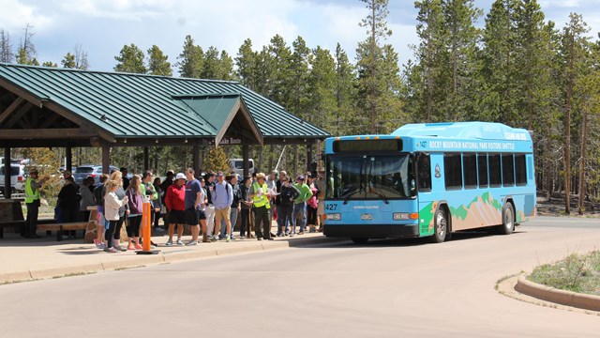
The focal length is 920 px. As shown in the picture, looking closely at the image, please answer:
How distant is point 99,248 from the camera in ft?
72.3

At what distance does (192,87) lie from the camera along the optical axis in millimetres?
32375

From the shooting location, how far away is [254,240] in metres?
25.2

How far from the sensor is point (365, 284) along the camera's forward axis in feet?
49.8

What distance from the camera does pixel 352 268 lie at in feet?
59.1

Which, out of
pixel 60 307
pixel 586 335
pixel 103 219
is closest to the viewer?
pixel 586 335

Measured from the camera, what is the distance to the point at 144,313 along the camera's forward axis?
11984mm

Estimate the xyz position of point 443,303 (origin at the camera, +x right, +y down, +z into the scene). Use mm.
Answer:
(2006, 1875, 12867)

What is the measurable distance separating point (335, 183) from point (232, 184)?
10.4ft

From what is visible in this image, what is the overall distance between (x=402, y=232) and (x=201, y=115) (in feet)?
27.0

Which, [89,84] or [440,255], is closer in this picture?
[440,255]

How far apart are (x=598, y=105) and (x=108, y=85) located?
143 feet

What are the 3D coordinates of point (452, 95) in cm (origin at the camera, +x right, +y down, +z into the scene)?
(1187, -574, 7194)

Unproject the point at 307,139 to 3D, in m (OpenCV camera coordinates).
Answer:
(0.28, -1.03, 32.16)

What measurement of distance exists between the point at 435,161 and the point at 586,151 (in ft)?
159

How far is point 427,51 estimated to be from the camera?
7681cm

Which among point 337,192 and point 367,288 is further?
point 337,192

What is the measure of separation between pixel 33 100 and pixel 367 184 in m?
8.95

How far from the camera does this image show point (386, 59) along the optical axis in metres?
73.6

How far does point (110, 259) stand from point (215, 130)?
8.60 metres

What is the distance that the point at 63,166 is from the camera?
74188 mm

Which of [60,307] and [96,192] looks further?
[96,192]

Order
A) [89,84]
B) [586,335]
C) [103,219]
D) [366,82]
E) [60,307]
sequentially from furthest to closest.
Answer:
1. [366,82]
2. [89,84]
3. [103,219]
4. [60,307]
5. [586,335]
